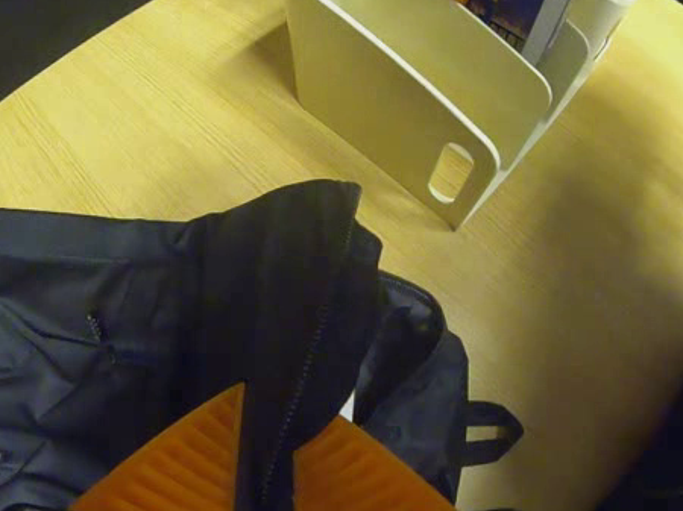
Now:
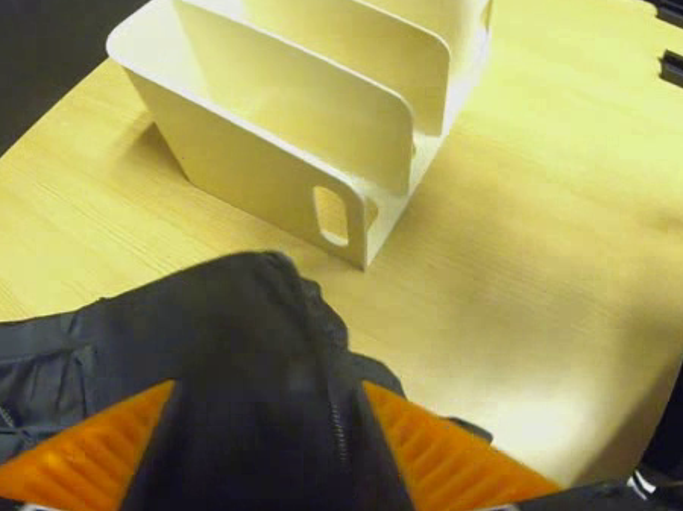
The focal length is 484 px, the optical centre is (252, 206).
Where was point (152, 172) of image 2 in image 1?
[259, 82]
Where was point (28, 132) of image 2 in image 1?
[132, 21]
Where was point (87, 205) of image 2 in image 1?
[187, 105]
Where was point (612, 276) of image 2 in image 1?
[658, 295]
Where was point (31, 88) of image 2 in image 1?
out of view
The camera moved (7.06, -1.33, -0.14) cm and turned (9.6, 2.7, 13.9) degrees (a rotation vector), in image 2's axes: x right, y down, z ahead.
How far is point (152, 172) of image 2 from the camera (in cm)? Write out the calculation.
Match in image 1: (259, 82)
Lens distortion: too large to triangulate
Depth by eye ≈ 51.6 cm
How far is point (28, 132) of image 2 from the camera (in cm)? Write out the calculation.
Match in image 1: (132, 21)
Lens distortion: too large to triangulate
Depth by eye ≈ 59.6 cm
